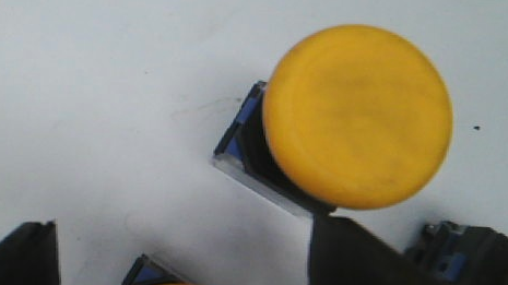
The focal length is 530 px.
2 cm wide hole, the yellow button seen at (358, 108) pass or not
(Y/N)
N

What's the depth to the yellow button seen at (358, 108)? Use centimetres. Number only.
10.8

